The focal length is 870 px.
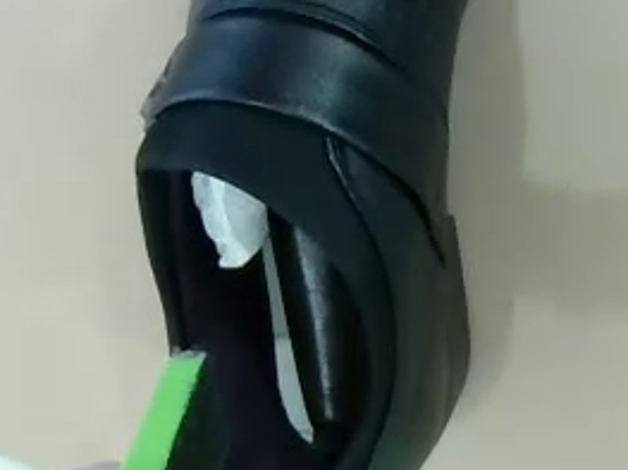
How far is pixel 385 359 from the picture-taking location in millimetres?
207

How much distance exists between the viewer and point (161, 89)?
21.2cm

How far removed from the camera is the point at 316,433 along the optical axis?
0.237 meters

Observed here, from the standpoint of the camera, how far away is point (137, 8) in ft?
1.020

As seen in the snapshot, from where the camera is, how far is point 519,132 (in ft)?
0.844

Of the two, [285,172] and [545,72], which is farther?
[545,72]

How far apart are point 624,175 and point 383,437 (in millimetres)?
106

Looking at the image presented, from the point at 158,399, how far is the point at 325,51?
100 mm

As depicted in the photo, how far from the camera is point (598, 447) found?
27.6 centimetres

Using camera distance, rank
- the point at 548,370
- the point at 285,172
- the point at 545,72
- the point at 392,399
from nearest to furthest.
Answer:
the point at 285,172 < the point at 392,399 < the point at 545,72 < the point at 548,370

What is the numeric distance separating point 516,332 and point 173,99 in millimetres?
139

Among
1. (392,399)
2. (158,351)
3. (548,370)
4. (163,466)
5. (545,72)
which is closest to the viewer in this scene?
(163,466)

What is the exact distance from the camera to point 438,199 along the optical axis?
0.216 metres

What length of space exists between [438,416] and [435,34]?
0.107m

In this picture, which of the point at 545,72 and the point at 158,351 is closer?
the point at 545,72

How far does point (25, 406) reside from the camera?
1.346ft

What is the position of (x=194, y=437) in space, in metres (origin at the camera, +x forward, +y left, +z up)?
(0.125, 0.018, -0.030)

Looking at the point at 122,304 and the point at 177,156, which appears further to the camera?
the point at 122,304

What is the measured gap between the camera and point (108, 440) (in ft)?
1.269

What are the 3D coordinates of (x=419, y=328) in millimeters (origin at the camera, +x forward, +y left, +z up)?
(212, -25, -23)

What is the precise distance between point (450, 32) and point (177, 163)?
77 millimetres

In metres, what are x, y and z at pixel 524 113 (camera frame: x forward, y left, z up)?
(0.255, -0.063, 0.036)

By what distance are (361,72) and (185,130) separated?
0.043m
